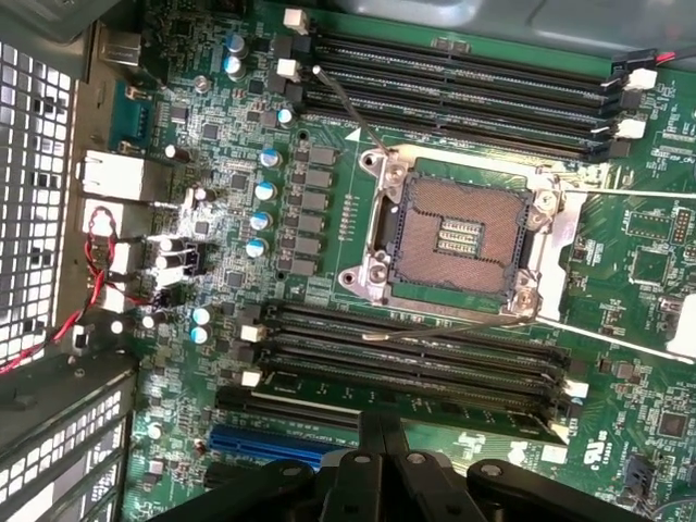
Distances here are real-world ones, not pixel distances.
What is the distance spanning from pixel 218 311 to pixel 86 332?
0.186 feet

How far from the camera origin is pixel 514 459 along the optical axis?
0.212 metres

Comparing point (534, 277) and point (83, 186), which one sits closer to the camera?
point (83, 186)

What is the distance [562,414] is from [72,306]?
22.2cm

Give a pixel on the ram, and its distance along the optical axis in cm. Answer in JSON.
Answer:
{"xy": [456, 402], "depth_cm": 20.5}

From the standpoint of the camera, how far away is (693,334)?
15.4 centimetres

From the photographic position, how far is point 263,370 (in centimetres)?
19.9

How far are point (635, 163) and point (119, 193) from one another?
0.750 feet

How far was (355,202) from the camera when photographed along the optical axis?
0.201 metres

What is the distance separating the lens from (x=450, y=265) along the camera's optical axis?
0.660ft

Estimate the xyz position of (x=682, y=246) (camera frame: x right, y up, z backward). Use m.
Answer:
(0.158, 0.009, -0.199)

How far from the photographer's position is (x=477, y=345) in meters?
0.204

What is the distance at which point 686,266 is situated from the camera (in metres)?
0.200

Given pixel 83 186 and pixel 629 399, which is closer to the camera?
pixel 83 186

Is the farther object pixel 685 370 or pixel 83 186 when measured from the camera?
pixel 685 370

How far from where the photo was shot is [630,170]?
196 mm

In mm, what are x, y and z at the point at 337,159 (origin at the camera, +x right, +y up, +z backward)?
(-4, 50, -200)

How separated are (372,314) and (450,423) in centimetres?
5.9
